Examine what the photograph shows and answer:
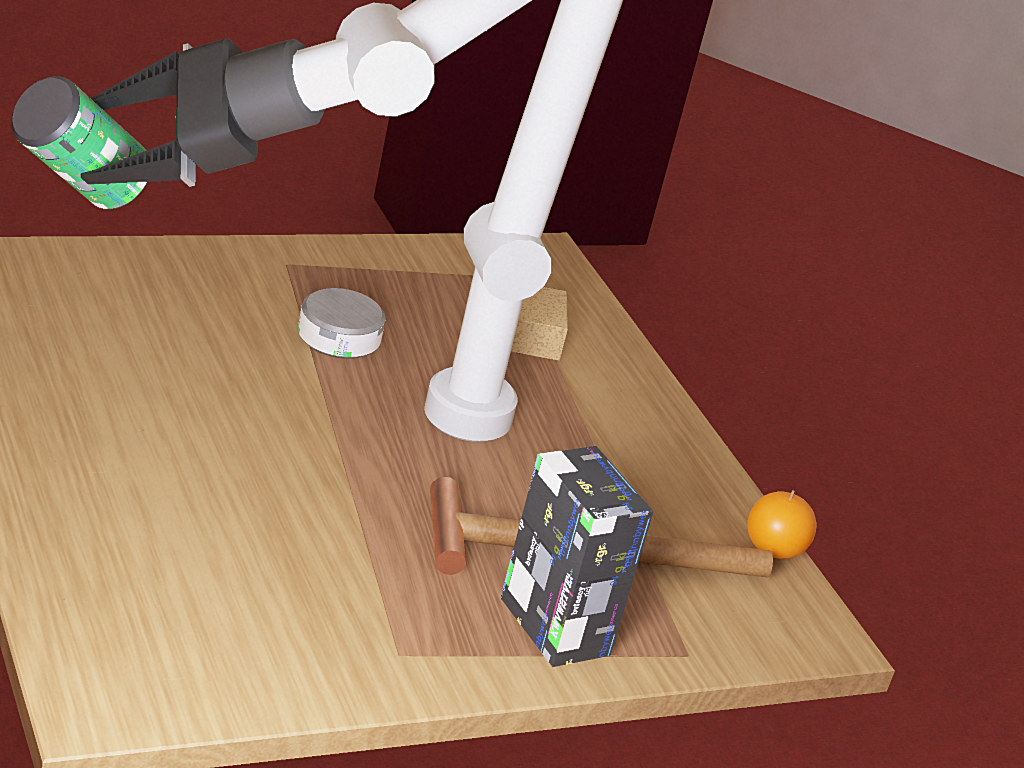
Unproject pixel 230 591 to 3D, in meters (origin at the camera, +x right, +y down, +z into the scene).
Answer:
(-0.236, 0.174, 1.809)

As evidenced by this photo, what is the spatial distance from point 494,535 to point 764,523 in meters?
0.256

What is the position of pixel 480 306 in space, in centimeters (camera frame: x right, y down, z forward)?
(-2.9, -7.2, 201.3)

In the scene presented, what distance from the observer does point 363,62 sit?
5.568ft

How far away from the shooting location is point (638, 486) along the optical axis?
2.069m

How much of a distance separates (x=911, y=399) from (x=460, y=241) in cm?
154.8

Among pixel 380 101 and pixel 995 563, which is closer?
pixel 380 101

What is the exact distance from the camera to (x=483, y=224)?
1994 mm

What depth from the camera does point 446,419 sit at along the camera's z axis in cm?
206.1

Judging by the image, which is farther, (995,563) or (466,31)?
(995,563)

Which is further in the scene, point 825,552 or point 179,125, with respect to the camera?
point 825,552

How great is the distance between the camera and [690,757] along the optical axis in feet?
9.292

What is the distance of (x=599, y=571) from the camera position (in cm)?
176.7

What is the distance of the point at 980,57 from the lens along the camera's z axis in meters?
4.596

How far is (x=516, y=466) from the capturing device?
2051mm

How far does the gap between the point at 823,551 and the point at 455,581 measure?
4.968ft

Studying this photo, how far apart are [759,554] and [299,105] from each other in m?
0.596

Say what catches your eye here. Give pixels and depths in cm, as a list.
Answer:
- can (341, 323): 213.6 cm
